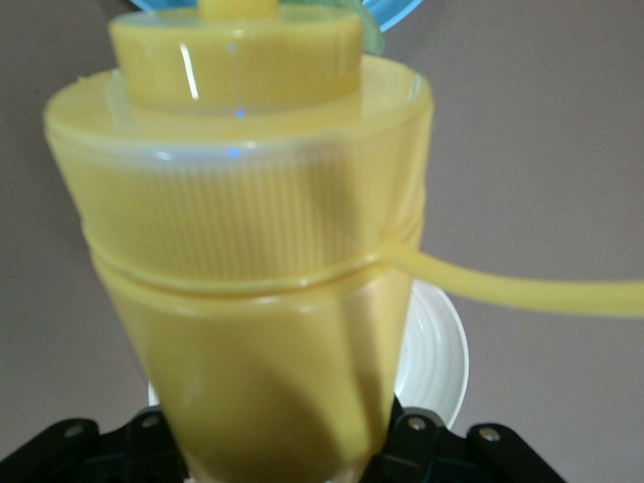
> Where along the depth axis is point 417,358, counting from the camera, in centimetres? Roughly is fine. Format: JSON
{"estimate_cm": 27}
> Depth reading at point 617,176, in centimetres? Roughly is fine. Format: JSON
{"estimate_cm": 26}
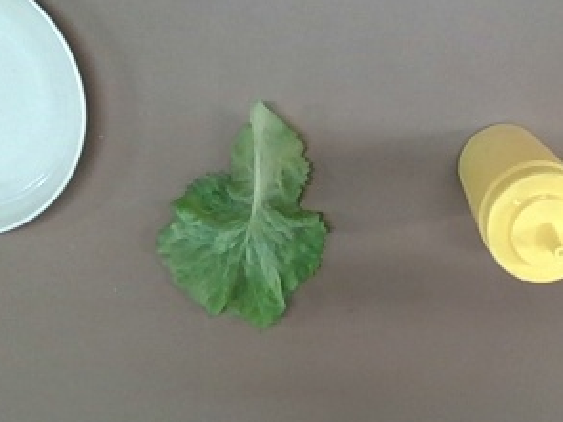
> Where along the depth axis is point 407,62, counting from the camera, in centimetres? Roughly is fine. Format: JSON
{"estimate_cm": 52}
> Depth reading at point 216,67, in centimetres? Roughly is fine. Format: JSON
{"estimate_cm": 55}
